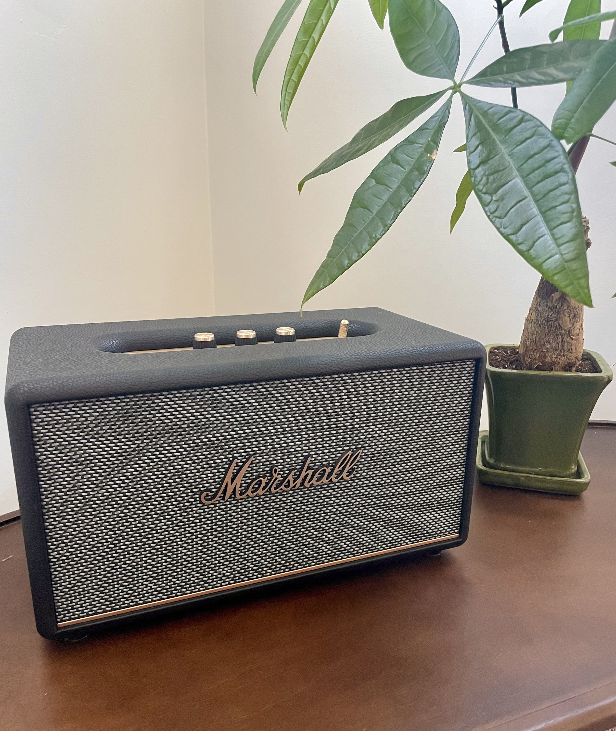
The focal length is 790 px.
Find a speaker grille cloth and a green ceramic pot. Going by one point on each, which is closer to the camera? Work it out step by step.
Speaker grille cloth: pixel (191, 452), depth: about 55.7 cm
Green ceramic pot: pixel (540, 417), depth: about 74.3 cm
Compare the depths: 55.7 < 74.3
Closer to the camera: speaker grille cloth
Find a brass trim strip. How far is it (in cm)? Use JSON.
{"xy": [251, 583], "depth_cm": 60.3}
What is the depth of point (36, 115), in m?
0.764
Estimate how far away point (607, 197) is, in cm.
89.2
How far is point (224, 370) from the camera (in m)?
0.551
